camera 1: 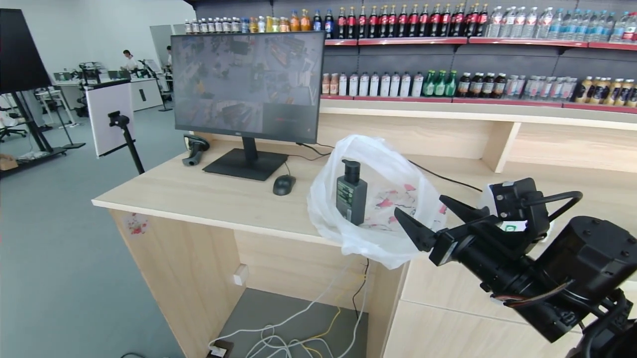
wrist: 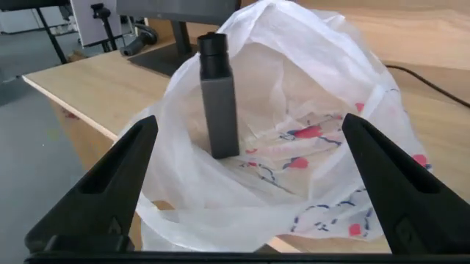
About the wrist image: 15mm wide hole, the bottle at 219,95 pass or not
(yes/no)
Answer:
no
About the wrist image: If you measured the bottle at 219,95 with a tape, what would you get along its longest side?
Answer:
Around 143mm, longest side.
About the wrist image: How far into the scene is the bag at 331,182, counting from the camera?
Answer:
211mm.
